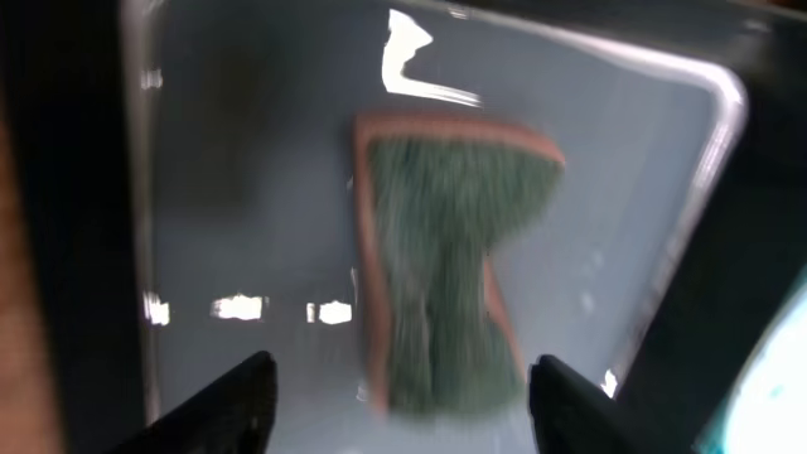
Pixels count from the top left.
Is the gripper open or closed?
The gripper is open, with its two dark fingers held apart.
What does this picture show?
A blurry view from above of a dark green piece with a reddish-brown edge on a shiny grey surface, with two dark gripper fingers at the bottom.
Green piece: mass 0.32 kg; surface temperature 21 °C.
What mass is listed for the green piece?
0.32 kg
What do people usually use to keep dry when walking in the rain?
An umbrella or a raincoat
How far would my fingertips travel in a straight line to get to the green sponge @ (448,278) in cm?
roughly 4.2 cm
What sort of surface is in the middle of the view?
A shiny, smooth grey surface with a raised rim
